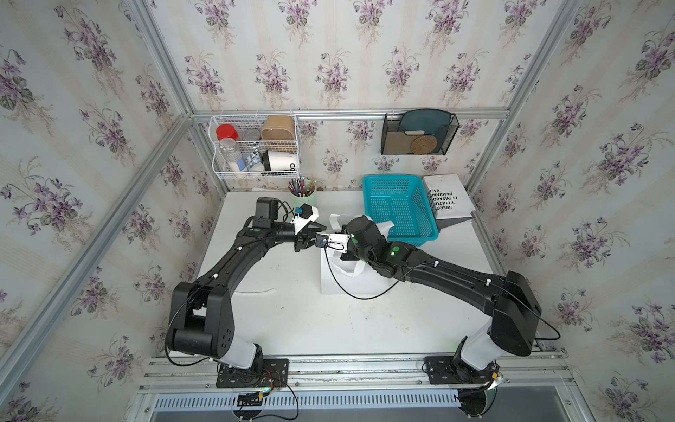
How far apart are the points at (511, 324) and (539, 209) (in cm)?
63.4
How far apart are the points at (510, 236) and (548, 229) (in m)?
0.182
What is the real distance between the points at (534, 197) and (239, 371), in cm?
105.0
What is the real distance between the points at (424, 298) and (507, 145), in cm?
68.9
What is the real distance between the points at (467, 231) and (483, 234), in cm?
9.3
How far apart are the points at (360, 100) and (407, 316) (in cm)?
78.8
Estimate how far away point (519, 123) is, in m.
0.950
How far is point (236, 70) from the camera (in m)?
0.868
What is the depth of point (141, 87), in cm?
75.3
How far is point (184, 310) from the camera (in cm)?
43.9
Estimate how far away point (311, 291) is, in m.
0.914
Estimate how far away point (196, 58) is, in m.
0.838
